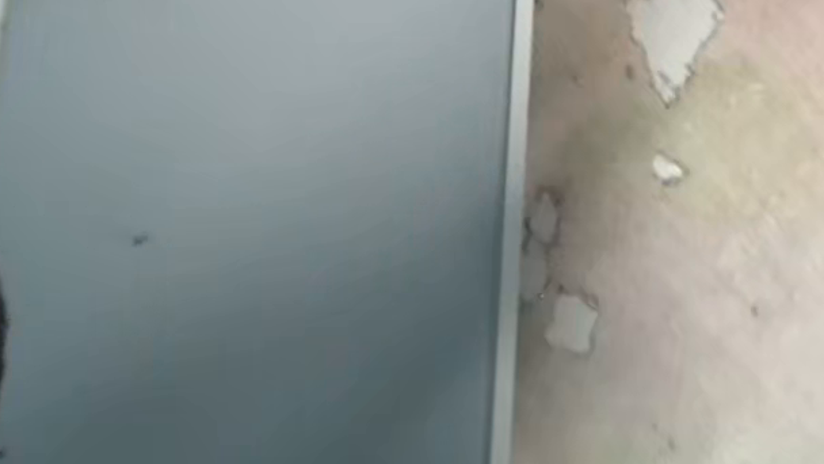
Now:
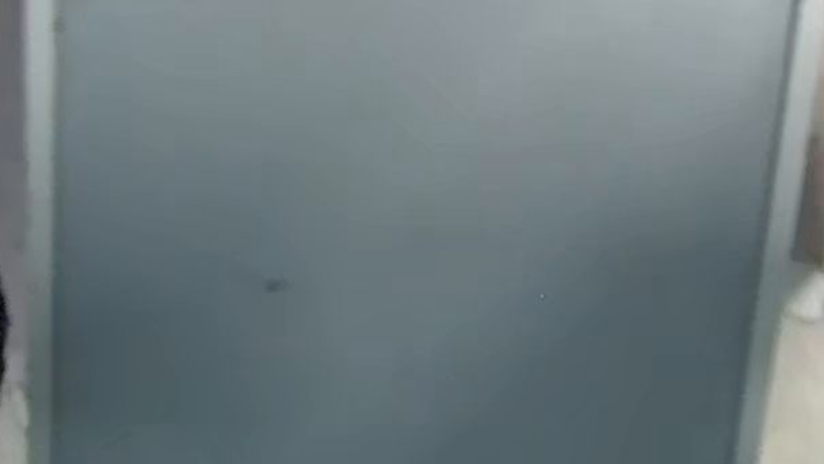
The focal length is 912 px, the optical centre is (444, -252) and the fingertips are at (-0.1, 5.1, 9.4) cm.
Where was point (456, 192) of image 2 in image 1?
[281, 155]
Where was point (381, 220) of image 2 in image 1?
[225, 179]
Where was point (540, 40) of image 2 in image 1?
[345, 35]
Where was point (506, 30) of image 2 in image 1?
[321, 27]
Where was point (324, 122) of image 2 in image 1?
[189, 98]
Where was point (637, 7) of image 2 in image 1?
[408, 6]
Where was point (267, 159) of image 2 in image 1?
[145, 126]
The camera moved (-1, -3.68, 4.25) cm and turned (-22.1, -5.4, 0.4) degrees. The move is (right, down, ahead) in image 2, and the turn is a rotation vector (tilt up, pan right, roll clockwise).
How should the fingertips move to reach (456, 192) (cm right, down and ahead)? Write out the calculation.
In image 1: (281, 155)
Lens distortion: small
With the camera's turn undone = (281, 155) rotated by (22.1, 5.4, -0.4) degrees = (381, -223)
Parallax in y = -223 − 192 = -415 px
Pixels from centre = -223 − (-252) = 29 px
Depth = (focal length × move down − pixels from centre × move ahead) ÷ parallax = (912 × (-3.68) − 29 × 4.25) ÷ (-415) = (-3356.16 − 123.25) ÷ (-415) = -3479.41 ÷ (-415) = 8.4 cm
Right of the camera ≈ 0.1 cm
Down from the camera ≈ 3.8 cm
From the fingertips = (right, down, depth) − fingertips = (0.1, 3.8, 8.4) − (-0.1, 5.1, 9.4) = (0.2, -1.3, -1.0) cm
Would the fingertips close on that exact spot? maybe
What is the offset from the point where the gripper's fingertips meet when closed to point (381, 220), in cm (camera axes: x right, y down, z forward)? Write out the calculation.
In image 1: (225, 179)
Lens distortion: small
With the camera's turn undone = (225, 179) rotated by (22.1, 5.4, -0.4) degrees = (333, -204)
Parallax in y = -204 − 220 = -424 px
Pixels from centre = -204 − (-252) = 48 px
Depth = (focal length × move down − pixels from centre × move ahead) ÷ parallax = (912 × (-3.68) − 48 × 4.25) ÷ (-424) = (-3356.16 − 204) ÷ (-424) = -3560.16 ÷ (-424) = 8.4 cm
Right of the camera ≈ -0.6 cm
Down from the camera ≈ 4.0 cm
From the fingertips = (right, down, depth) − fingertips = (-0.6, 4.0, 8.4) − (-0.1, 5.1, 9.4) = (-0.5, -1.1, -1.0) cm
Would the fingertips close on that exact spot? maybe
